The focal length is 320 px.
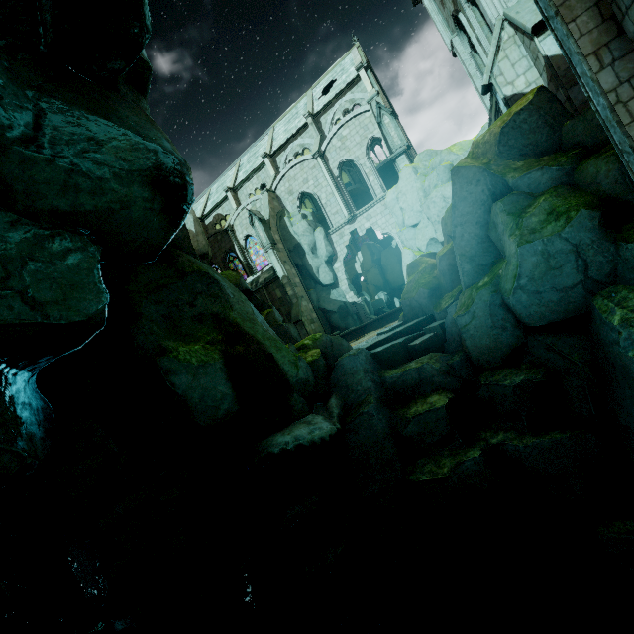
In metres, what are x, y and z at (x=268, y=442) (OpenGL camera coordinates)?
(-1.05, -2.73, -6.91)

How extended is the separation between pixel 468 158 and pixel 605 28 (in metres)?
4.06

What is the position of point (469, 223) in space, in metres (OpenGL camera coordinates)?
(4.24, 2.61, -8.84)

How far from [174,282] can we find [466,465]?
329 inches

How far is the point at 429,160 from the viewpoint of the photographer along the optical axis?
62.0 ft

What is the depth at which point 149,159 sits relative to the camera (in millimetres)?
6816

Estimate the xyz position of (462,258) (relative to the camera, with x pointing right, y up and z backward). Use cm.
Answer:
(413, 168, -903)

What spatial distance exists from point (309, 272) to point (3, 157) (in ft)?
77.5

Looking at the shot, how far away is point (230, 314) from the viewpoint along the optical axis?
8617 mm

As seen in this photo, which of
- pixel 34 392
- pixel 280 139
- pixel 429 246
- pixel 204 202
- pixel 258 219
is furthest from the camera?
pixel 204 202

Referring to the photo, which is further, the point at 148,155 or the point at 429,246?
the point at 429,246

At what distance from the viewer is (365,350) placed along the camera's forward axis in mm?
9875

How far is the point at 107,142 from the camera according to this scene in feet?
20.5

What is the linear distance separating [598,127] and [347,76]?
30.1 metres

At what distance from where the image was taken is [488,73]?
10.0 m

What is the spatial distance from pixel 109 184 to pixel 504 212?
862 cm

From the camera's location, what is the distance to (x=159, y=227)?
7.53 m

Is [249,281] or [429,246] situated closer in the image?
[429,246]

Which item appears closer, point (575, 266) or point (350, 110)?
point (575, 266)

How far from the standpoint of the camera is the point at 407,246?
2023 centimetres

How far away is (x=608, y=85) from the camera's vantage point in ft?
17.3

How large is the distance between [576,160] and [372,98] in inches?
824

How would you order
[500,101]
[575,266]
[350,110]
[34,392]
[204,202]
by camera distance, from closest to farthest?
[575,266] < [34,392] < [500,101] < [350,110] < [204,202]
